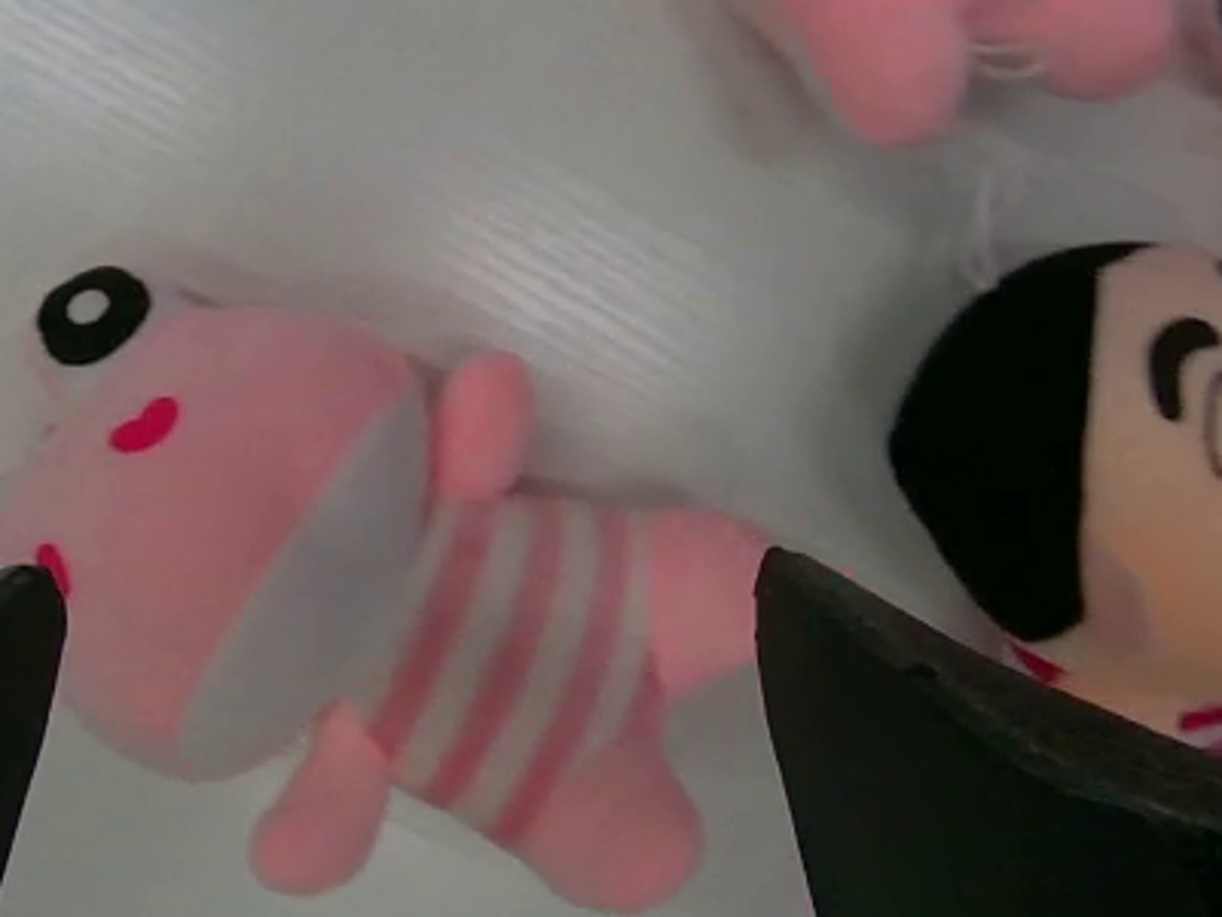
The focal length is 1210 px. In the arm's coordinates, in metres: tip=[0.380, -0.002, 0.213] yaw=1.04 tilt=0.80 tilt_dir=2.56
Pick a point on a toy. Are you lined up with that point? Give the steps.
Toy: at (294, 542)
Spot straight below the gripper: (401, 472)
Gap right in the picture ≈ -0.022 m
Gap up in the picture ≈ -0.013 m
Picture right, in the arm's axes = (cos(yaw), sin(yaw)) = (cos(1.04), sin(1.04)) = (0.506, 0.862)
Picture up, in the arm's axes = (-sin(yaw), cos(yaw)) = (-0.862, 0.506)
Move = gap right × picture right + gap up × picture up = -0.022 × (0.506, 0.862) + (-0.013) × (-0.862, 0.506) = (0.000, -0.026) m
Target = tip + move = (0.380, -0.002) + (0.000, -0.026) = (0.380, -0.028) m
Distance to move = √(0.000² + (-0.026)²) = 0.026 m
Lined up (within 0.02 m)? 0.026 ≥ 0.02, so no
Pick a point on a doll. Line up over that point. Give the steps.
Doll: at (1128, 456)
Spot straight below the gripper: (401, 472)
Gap right in the picture ≈ 0.155 m
Gap up in the picture ≈ 0.002 m
Picture right, in the arm's axes = (cos(yaw), sin(yaw)) = (cos(1.04), sin(1.04)) = (0.506, 0.862)
Picture up, in the arm's axes = (-sin(yaw), cos(yaw)) = (-0.862, 0.506)
Move = gap right × picture right + gap up × picture up = 0.155 × (0.506, 0.862) + 0.002 × (-0.862, 0.506) = (0.077, 0.135) m
Target = tip + move = (0.380, -0.002) + (0.077, 0.135) = (0.457, 0.133) m
Distance to move = √(0.077² + 0.135²) = 0.155 m
Lined up before moving (within 0.02 m)? 0.155 ≥ 0.02, so no
